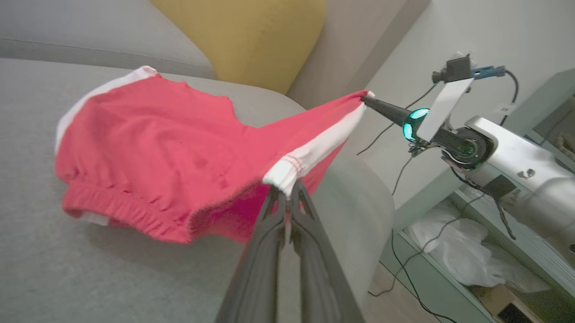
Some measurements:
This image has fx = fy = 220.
Of the spot at x=235, y=17 and the spot at x=117, y=40, the one in front from the camera's view is the spot at x=117, y=40.
The front-to-back separation from the spot at x=101, y=273 back to the spot at x=266, y=110 is 35.1 centimeters.
The camera is separated from the spot at x=314, y=91 by 88.2 centimeters.
From the viewpoint of this photo, the spot at x=359, y=40 is 75.9 centimeters away.
A string stretched from the spot at x=314, y=91 to the spot at x=117, y=40 would measure 64.0 centimeters.
As far as I can tell, the spot at x=356, y=137 is 105.0 centimeters from the camera.
